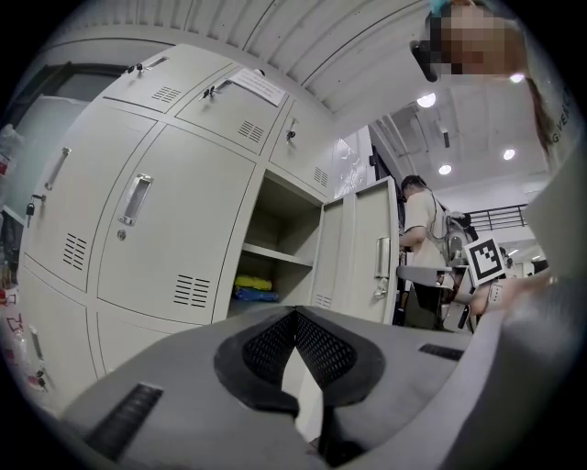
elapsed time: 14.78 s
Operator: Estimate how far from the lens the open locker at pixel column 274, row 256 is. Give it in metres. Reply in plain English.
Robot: Roughly 0.422 m from the viewpoint.
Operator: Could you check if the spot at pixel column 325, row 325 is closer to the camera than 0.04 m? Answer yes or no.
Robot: No.
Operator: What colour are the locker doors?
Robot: Off-white / light grey
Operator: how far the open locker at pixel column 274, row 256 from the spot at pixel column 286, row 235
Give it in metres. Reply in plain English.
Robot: Around 0.328 m.
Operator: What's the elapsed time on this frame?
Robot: 14.78 s
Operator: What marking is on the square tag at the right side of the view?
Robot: It has a black and white fiducial-style block pattern.
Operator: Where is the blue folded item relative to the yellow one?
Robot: The blue item is under the yellow one, inside the open locker.
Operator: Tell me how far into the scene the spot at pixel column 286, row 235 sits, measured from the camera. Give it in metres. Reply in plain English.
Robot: Depth: 0.743 m.
